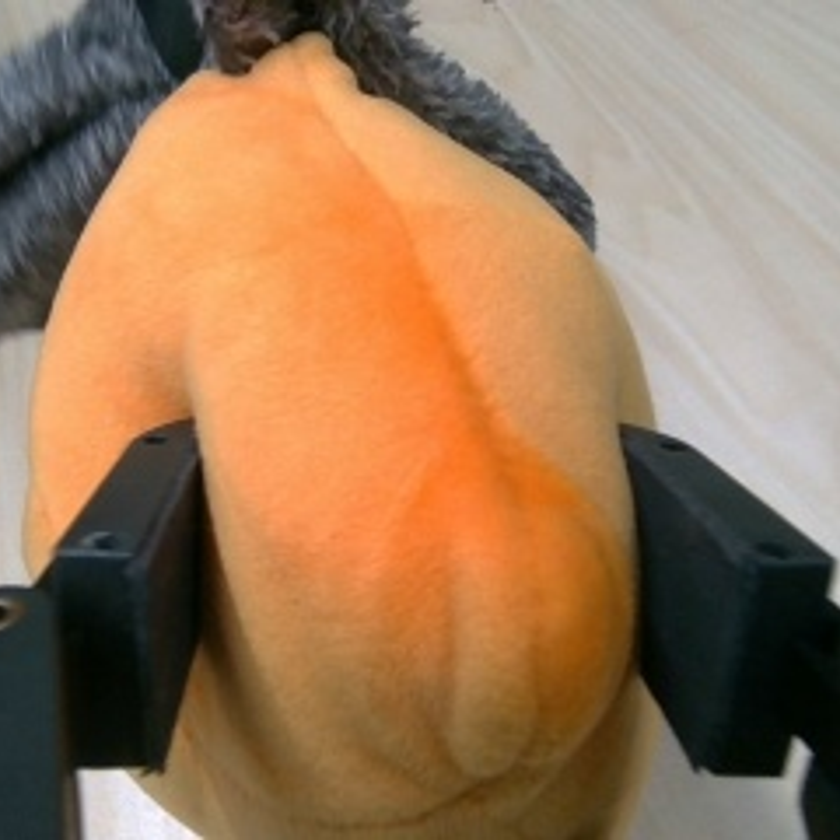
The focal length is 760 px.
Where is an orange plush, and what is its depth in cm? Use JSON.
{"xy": [376, 390], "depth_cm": 7.9}
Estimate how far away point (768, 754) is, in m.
0.07
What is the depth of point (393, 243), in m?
0.09
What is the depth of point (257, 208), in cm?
8.7
